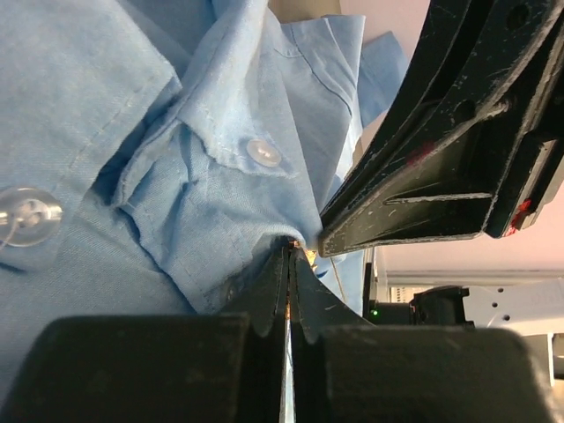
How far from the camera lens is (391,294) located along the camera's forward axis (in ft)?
2.774

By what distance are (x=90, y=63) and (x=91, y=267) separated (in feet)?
0.148

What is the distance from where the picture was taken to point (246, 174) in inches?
4.57

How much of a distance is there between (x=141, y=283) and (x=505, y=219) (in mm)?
151

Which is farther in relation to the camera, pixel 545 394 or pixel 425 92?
pixel 425 92

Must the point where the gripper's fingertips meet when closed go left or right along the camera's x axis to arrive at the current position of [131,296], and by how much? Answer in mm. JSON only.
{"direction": "left", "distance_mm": 42}

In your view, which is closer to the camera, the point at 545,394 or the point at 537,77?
the point at 545,394

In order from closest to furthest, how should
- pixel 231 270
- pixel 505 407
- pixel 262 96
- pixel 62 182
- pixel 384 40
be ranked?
pixel 505 407 → pixel 62 182 → pixel 231 270 → pixel 262 96 → pixel 384 40

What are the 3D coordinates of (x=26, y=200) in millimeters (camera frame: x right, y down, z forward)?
(-48, -2, 63)

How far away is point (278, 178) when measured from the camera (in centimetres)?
12.4

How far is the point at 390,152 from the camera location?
146 mm

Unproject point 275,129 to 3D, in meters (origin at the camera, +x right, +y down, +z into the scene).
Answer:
(-0.004, -0.032, 0.134)

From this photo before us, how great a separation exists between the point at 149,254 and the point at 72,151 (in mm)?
35

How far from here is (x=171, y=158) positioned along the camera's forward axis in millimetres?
95

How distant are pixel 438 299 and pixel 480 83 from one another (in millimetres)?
417

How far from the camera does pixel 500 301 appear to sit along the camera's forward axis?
0.425 meters

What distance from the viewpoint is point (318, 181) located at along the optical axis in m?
0.189

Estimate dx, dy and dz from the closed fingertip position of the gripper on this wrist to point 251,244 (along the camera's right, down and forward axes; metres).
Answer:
(-0.013, -0.008, -0.032)

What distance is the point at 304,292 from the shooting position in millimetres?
93

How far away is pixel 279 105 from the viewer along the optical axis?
142 mm

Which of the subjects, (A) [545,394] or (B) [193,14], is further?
(B) [193,14]

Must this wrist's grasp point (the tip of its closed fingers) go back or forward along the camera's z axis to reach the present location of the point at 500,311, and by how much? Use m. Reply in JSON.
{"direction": "forward", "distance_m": 0.271}

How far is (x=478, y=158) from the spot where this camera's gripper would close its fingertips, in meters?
0.094

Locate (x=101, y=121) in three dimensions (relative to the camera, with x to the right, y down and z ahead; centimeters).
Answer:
(-4.0, -2.0, 7.3)

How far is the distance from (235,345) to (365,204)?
0.117m

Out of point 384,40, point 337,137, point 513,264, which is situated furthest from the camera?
point 513,264
